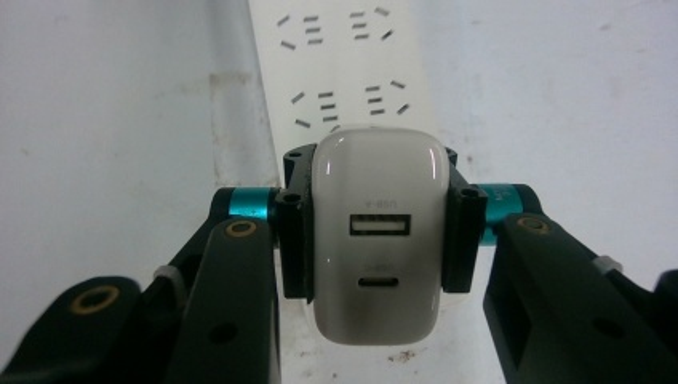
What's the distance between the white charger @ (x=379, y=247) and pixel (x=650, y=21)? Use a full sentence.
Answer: The Euclidean distance from the white charger @ (x=379, y=247) to pixel (x=650, y=21) measures 11.6 inches.
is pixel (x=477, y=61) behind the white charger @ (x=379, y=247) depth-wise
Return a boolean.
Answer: true
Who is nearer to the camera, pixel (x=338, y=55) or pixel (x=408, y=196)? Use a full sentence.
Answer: Weighing pixel (x=338, y=55) against pixel (x=408, y=196) for camera distance, the nearer is pixel (x=408, y=196).
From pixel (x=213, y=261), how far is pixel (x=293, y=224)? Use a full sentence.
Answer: Between pixel (x=213, y=261) and pixel (x=293, y=224), the distance is 0.9 inches.
